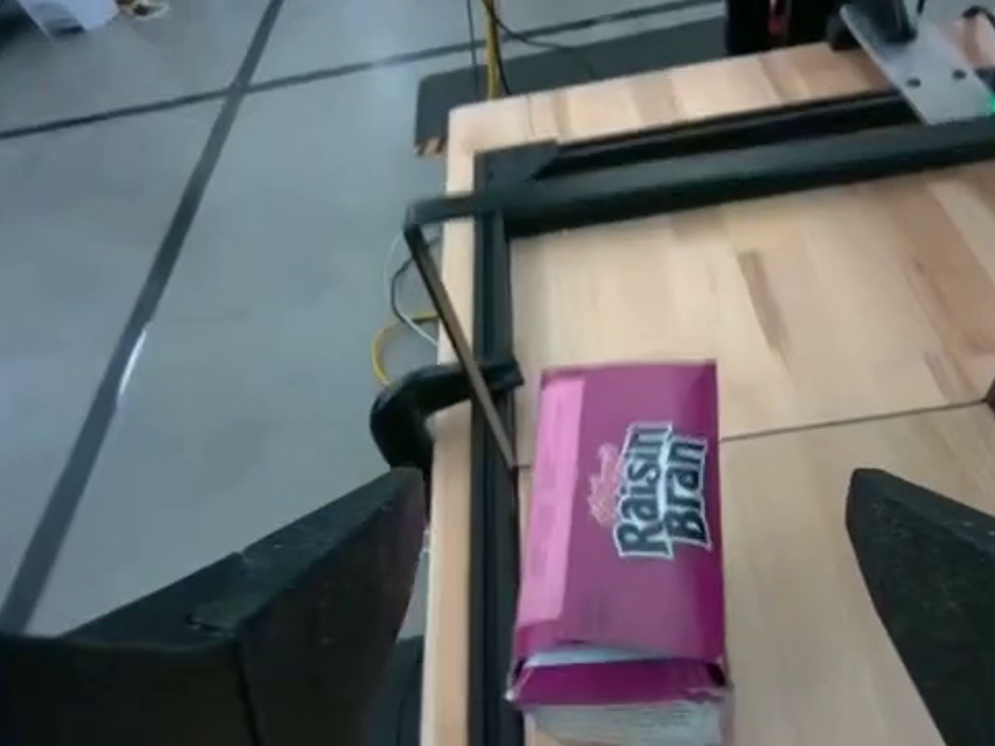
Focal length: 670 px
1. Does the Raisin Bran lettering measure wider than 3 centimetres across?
No.
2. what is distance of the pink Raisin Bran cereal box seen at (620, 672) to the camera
11.6 centimetres.
